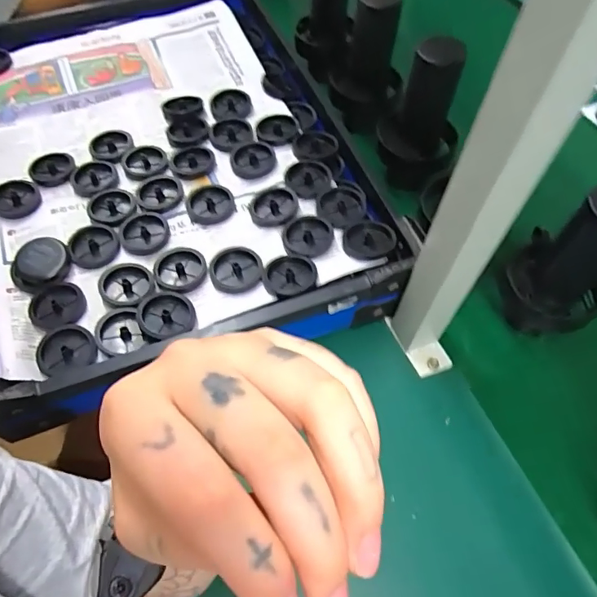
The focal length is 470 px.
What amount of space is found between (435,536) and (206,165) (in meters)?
0.469

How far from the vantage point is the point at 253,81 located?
2.113 ft

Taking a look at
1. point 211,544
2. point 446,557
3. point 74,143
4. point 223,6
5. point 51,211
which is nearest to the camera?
point 211,544

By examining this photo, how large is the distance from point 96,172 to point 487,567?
1.912 ft

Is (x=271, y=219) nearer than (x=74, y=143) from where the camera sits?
Yes

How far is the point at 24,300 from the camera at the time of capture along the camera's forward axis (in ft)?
1.470

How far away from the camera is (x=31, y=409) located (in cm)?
39.3

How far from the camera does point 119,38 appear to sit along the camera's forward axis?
676mm

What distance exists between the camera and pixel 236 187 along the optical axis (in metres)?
0.547

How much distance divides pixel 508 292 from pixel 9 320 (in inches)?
19.98

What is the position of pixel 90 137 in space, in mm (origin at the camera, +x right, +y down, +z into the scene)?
(-260, -200, 587)

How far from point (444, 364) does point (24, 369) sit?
414mm

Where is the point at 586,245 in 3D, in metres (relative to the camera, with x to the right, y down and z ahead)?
(0.252, -0.045, 0.434)

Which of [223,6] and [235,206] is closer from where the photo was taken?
[235,206]

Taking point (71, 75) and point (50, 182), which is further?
point (71, 75)

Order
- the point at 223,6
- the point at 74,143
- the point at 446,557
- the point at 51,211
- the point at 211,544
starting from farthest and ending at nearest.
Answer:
1. the point at 223,6
2. the point at 74,143
3. the point at 51,211
4. the point at 446,557
5. the point at 211,544

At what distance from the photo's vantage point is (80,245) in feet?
1.593

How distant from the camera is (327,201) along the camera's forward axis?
1.741 ft

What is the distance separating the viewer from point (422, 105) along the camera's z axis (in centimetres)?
60.1

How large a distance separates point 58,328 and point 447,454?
399mm

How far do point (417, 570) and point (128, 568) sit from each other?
0.325 m

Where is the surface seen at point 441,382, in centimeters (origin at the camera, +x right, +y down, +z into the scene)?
(14.7, 8.8, 49.1)

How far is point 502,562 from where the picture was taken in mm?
424
